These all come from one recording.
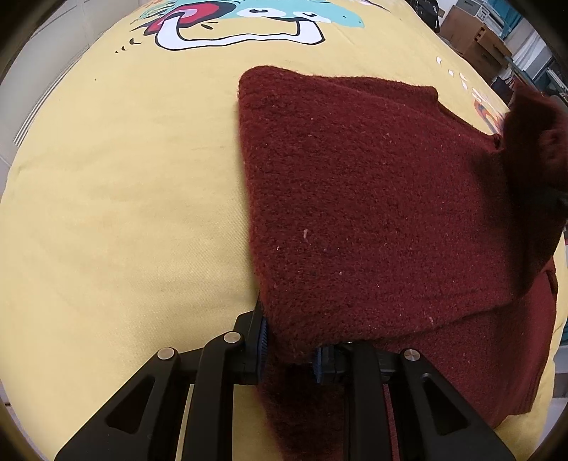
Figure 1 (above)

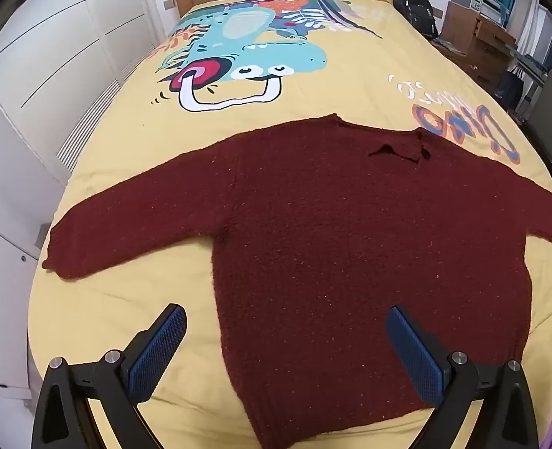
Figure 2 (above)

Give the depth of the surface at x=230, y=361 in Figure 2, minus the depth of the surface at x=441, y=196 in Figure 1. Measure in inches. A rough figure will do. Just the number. 4
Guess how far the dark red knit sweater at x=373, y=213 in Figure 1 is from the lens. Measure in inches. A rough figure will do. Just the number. 4
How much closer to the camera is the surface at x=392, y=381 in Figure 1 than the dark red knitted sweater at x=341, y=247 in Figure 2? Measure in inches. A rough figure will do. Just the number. 8
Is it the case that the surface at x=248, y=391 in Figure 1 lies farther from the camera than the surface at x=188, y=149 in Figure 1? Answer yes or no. No.
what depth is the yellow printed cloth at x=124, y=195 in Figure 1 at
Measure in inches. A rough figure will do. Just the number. 4
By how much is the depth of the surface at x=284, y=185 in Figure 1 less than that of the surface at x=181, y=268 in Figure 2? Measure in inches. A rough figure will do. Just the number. 8
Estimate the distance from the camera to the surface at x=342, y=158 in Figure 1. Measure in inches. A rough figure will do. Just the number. 4
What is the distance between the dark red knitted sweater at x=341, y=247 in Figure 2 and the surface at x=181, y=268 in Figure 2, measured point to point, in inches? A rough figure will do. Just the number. 8
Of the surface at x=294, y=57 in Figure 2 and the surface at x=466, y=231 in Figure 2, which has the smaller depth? surface at x=466, y=231 in Figure 2
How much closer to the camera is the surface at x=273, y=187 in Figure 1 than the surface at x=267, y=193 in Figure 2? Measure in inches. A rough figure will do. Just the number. 8
